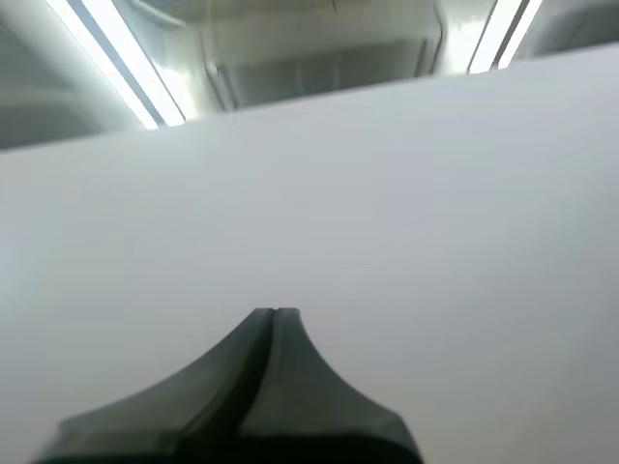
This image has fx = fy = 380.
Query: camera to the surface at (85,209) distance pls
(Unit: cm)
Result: About 58.2 cm.
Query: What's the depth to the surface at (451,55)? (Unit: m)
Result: About 2.211 m.
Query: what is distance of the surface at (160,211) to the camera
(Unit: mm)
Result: About 574 mm.
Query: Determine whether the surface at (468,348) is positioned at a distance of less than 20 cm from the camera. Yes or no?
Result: No.
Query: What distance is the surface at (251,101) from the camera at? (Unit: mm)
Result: About 2322 mm.
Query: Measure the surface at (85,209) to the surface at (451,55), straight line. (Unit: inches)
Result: About 88.1 in.
